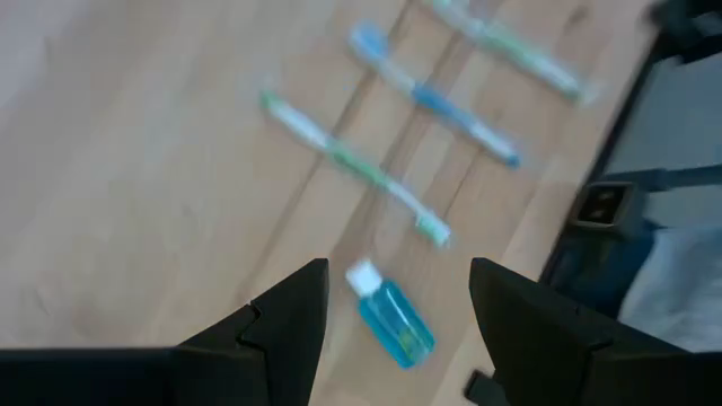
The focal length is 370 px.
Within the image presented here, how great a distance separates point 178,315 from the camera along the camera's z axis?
25.5 cm

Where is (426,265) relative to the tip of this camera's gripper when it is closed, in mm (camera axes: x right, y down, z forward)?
(42, 30, 193)

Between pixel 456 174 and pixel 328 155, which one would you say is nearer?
pixel 328 155

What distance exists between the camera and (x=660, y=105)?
1.218ft

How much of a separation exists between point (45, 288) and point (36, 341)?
34 mm

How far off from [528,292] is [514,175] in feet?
0.877

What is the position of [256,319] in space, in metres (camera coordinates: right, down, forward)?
(-0.020, 0.021, 0.068)

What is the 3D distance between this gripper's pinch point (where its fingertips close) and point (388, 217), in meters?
0.186

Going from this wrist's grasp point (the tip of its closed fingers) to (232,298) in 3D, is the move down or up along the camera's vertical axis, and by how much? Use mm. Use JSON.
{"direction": "down", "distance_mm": 47}

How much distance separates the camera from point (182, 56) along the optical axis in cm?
25.7

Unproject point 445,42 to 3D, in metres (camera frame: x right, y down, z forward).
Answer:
(0.069, -0.140, 0.309)

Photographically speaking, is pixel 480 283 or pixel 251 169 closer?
pixel 480 283

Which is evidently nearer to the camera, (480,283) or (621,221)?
(480,283)

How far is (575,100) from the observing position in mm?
344

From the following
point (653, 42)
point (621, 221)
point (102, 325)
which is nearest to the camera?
point (102, 325)

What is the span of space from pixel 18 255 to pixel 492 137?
35.3 cm

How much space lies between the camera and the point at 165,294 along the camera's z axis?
0.253 m

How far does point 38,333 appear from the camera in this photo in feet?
0.769

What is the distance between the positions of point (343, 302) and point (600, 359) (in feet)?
0.791

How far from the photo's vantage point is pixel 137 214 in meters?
0.249

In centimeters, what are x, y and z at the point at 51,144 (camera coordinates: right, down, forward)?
(-20.5, -4.1, 23.6)

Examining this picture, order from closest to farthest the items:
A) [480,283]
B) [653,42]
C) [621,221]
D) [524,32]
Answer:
[480,283], [621,221], [524,32], [653,42]

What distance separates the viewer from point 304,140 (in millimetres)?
278

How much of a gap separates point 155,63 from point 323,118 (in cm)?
12.2

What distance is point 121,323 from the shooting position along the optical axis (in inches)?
9.69

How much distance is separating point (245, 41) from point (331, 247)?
16.7 cm

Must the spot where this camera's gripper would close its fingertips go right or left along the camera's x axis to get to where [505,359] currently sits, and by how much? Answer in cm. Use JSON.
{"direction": "right", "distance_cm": 2.3}
